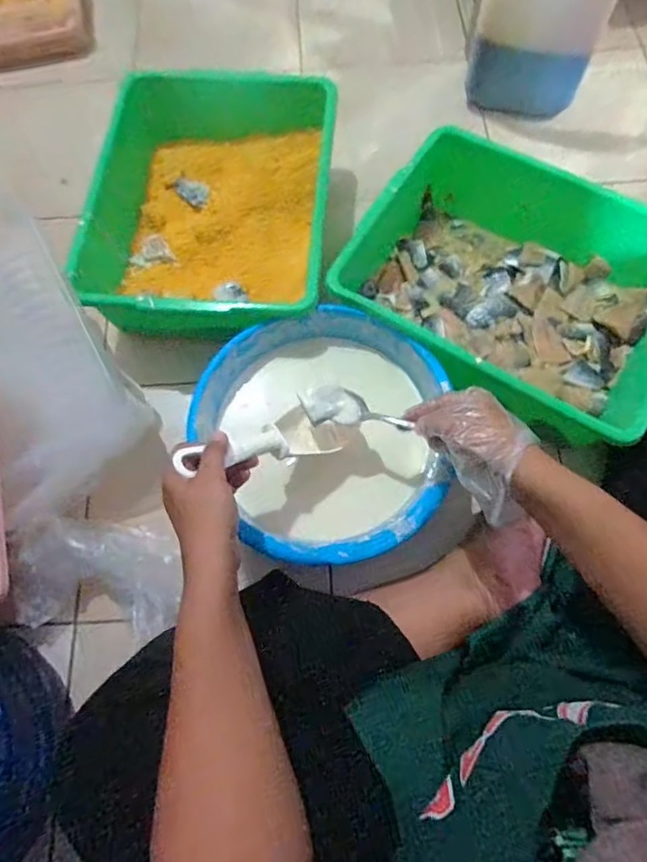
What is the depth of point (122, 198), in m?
0.607
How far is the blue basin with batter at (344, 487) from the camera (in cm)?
59.4
